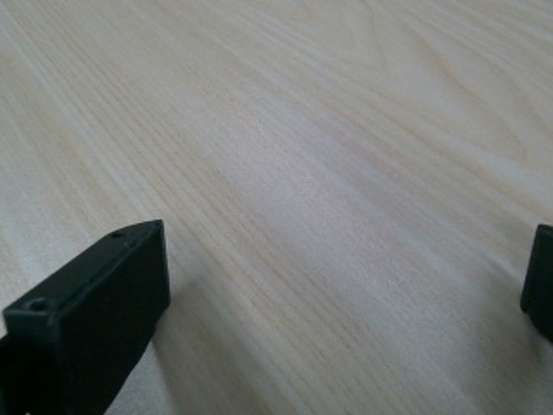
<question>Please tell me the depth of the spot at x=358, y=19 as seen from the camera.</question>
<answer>14.5 cm</answer>
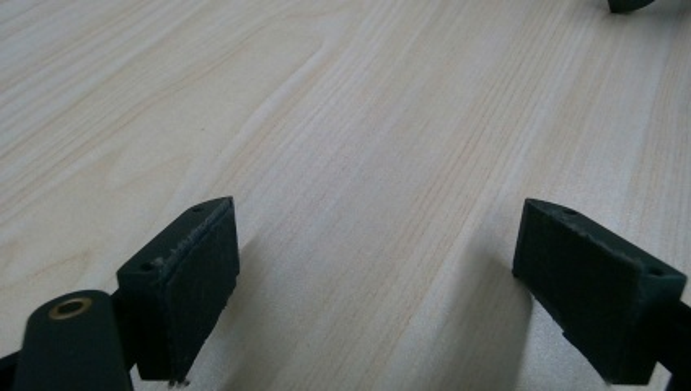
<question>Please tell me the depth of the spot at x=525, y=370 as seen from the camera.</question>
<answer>9.2 cm</answer>
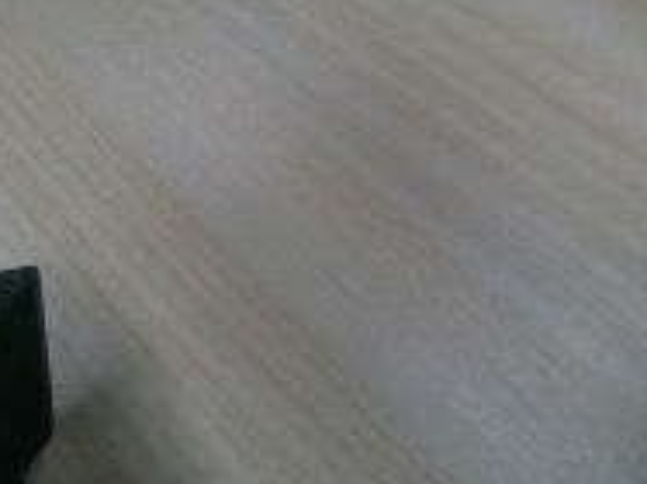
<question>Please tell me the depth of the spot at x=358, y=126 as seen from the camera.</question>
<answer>12.0 cm</answer>
